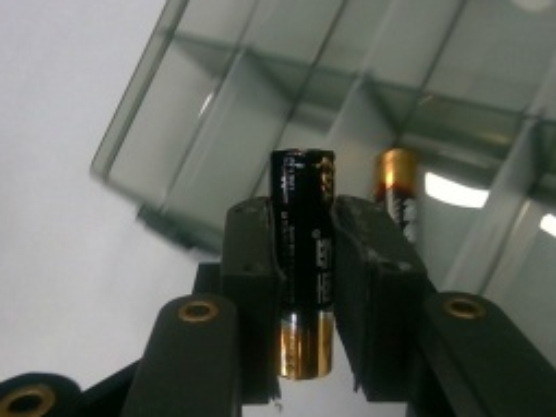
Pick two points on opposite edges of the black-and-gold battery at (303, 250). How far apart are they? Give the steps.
Physical size ~ 4.6 cm
Edges: (303, 151), (303, 378)
Apparent size = 378 - 151 = 227 px
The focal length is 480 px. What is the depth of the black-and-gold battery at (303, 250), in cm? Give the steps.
Depth = focal length * physical size / apparent size = 480 * 4.6 / 227 = 9.7 cm
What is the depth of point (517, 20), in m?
0.158
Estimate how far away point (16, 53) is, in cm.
33.1
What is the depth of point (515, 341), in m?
0.066
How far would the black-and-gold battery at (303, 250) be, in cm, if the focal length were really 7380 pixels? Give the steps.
Depth = focal length * physical size / apparent size = 7380 * 4.6 / 227 = 149.6 cm
